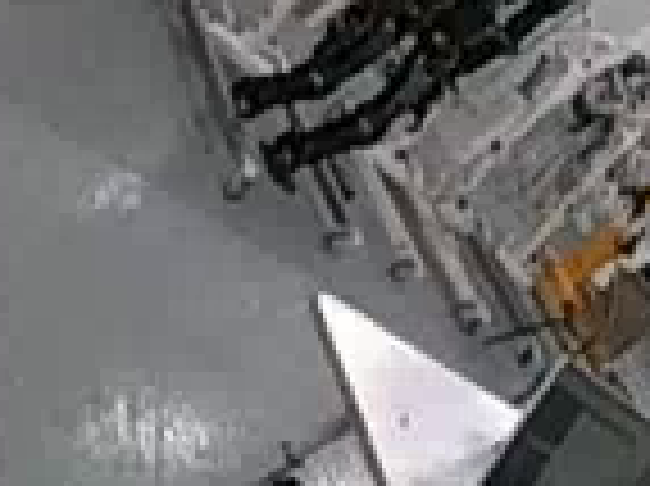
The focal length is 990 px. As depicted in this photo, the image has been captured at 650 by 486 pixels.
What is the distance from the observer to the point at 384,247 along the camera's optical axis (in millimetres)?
4206

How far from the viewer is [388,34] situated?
10.453ft

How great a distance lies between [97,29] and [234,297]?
3.291ft

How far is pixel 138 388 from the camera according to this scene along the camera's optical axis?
85.10 inches

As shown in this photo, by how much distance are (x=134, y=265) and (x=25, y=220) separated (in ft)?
1.210

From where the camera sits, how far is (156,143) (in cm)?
298.5

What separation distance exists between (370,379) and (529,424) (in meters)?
0.196

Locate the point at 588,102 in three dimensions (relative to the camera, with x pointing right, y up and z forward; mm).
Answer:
(1034, 572, 4107)

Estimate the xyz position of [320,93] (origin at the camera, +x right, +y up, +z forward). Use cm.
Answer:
(-2.7, 49.8, 326.5)

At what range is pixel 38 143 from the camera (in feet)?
7.803

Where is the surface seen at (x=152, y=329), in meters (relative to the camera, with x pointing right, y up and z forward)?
(-0.418, -0.205, 2.336)

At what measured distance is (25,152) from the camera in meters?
2.295

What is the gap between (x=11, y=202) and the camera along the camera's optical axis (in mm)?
2132

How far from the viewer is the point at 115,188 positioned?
2588 mm

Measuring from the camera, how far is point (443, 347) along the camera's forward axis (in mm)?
4120

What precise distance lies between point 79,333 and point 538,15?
78.17 inches

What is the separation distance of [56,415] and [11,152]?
0.693 m
